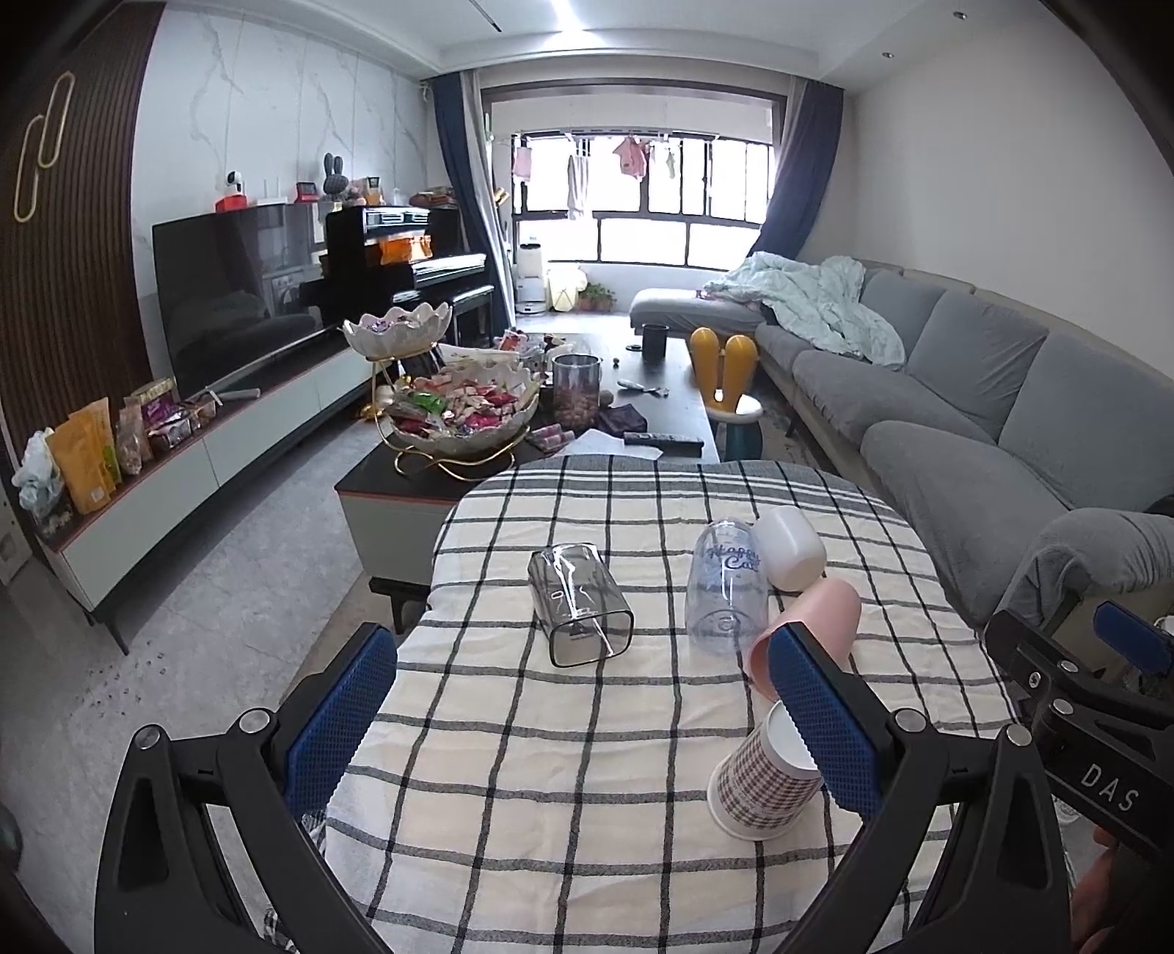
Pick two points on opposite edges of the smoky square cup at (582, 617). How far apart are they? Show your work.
Physical size ≈ 11.0 cm
Edges: (549, 547), (603, 662)
Apparent size = √((603 − 549)² + (662 − 547)²) = 127 px
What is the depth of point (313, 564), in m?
1.192
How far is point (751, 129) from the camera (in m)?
2.949
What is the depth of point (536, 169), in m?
3.696
